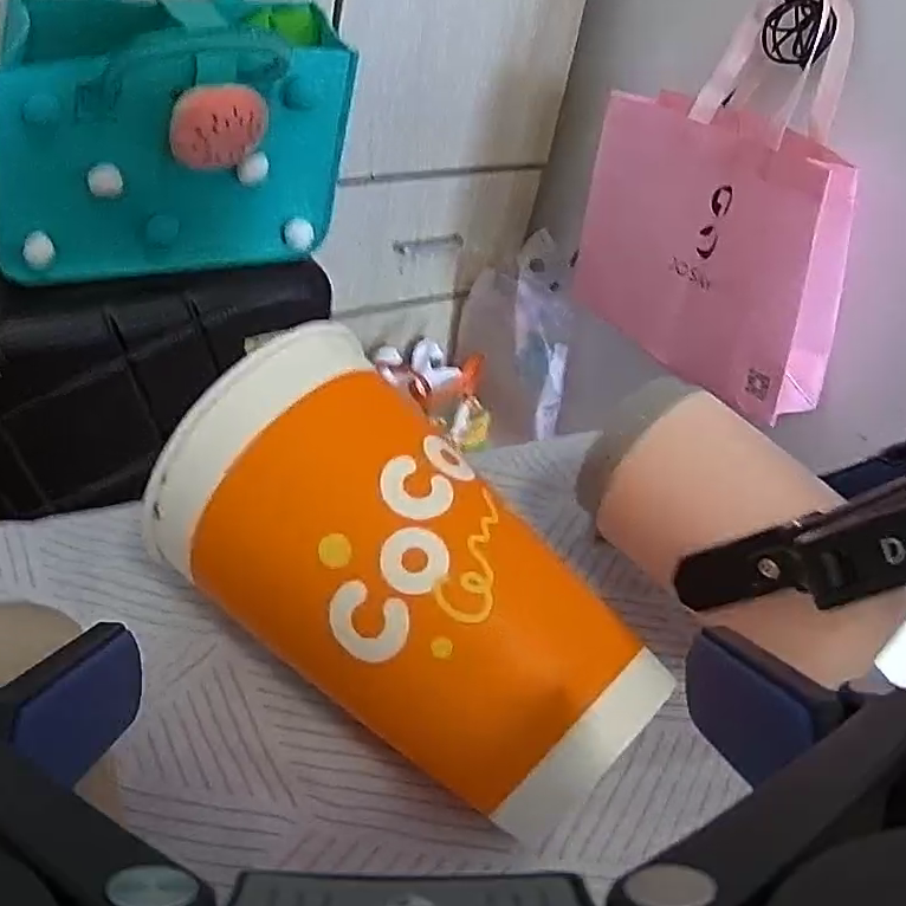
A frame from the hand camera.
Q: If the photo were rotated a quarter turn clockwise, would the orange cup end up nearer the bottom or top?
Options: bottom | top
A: top
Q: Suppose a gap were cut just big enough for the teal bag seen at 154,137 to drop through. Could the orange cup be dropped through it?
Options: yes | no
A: yes
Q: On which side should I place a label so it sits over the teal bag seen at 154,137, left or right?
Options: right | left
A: left
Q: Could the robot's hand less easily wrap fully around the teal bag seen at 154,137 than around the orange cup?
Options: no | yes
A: yes
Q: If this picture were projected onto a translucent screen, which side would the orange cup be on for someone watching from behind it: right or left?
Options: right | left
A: right
